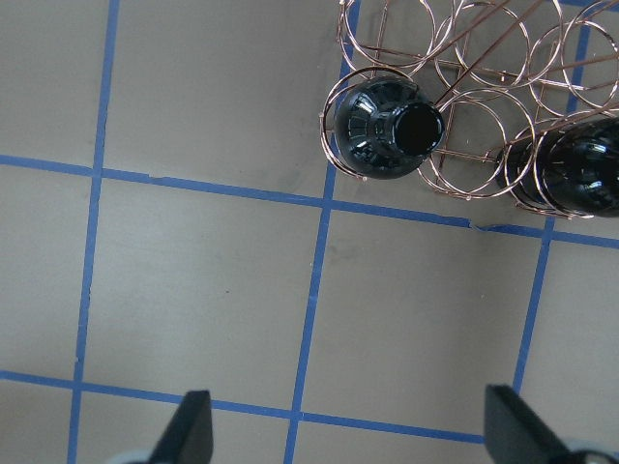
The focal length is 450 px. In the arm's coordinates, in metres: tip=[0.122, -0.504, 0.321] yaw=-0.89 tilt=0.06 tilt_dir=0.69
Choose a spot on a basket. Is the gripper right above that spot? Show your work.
Basket: at (465, 58)
Where the gripper would land: (324, 271)
Gap right in the image ~ 0.151 m
Gap up in the image ~ 0.218 m
Image right, in the arm's axes = (cos(yaw), sin(yaw)) = (cos(-0.89), sin(-0.89)) = (0.629, -0.777)
Image up, in the arm's axes = (-sin(yaw), cos(yaw)) = (0.777, 0.629)
Move = gap right * image right + gap up * image up = 0.151 * (0.629, -0.777) + 0.218 * (0.777, 0.629) = (0.264, 0.020) m
Target = tip + move = (0.122, -0.504) + (0.264, 0.020) = (0.386, -0.484) m
Length of the move = sqrt(0.264**2 + 0.020**2) = 0.265 m
Lined up (within 0.02 m)? 0.265 >= 0.02, so no
